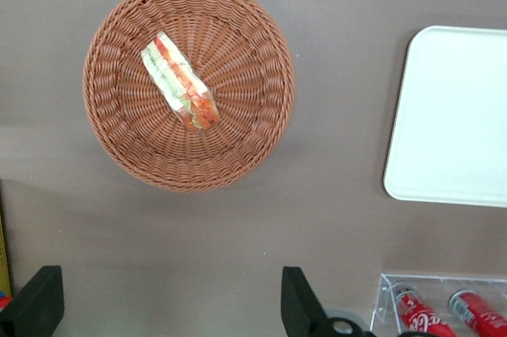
the sandwich length: 0.14 m
depth order the reddish-brown wicker basket vs the sandwich - farther: The reddish-brown wicker basket
the sandwich at (180, 83)–the reddish-brown wicker basket at (249, 111) distance: 0.15 m
the cream tray distance from lens: 0.56 m
the reddish-brown wicker basket est. width: 0.29 m
